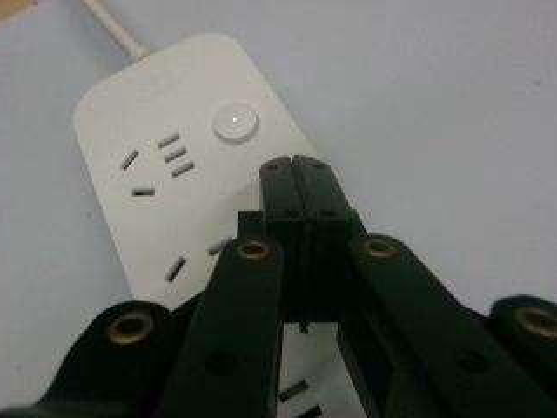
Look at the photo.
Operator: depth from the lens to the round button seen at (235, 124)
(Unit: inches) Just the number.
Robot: 4.8
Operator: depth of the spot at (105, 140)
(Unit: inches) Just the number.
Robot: 5.0
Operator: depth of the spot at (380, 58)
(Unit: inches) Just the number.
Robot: 6.7
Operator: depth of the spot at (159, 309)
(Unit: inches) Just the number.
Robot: 2.5
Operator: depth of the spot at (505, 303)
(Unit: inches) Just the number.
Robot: 2.5
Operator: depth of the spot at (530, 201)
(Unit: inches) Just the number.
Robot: 5.4
